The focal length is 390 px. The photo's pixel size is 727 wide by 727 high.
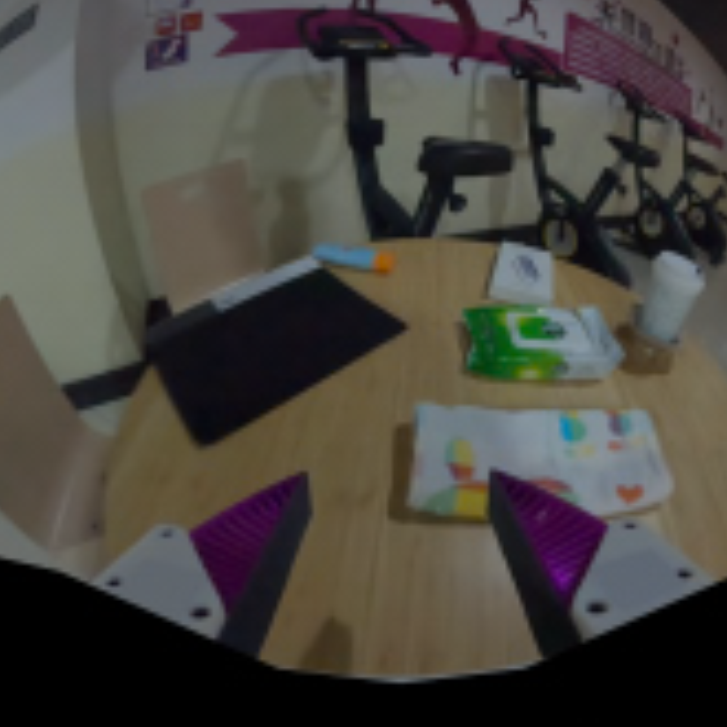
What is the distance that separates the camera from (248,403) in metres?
0.432

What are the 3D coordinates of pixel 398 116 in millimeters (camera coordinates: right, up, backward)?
(163, 1324, -1770)

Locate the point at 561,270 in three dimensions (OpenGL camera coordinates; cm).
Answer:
(39.0, 18.0, -67.6)

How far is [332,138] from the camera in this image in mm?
1732

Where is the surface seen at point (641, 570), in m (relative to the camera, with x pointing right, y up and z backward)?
(0.065, -0.053, -0.064)

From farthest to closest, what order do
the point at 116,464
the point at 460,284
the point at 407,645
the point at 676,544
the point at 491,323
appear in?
the point at 460,284 → the point at 491,323 → the point at 116,464 → the point at 676,544 → the point at 407,645

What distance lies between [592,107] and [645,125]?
3.174ft

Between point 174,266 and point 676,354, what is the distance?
1372mm

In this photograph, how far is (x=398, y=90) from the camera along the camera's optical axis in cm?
166.4

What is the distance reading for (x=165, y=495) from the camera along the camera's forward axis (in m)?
0.339

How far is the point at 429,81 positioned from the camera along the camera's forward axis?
1.674 metres

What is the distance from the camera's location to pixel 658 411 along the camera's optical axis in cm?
40.2

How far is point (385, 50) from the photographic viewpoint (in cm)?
107.2

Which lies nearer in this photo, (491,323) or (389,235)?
(491,323)

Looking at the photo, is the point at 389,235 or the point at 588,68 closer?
the point at 389,235

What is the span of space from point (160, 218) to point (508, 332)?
1105mm

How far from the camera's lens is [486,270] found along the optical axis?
665 millimetres

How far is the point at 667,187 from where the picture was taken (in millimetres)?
3013

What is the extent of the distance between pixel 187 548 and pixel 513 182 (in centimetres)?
279.8

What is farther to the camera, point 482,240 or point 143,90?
point 482,240

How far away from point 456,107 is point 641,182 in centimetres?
180.6

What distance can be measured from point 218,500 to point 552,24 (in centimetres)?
298.9

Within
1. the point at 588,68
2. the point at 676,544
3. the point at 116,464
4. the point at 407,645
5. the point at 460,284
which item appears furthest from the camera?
the point at 588,68
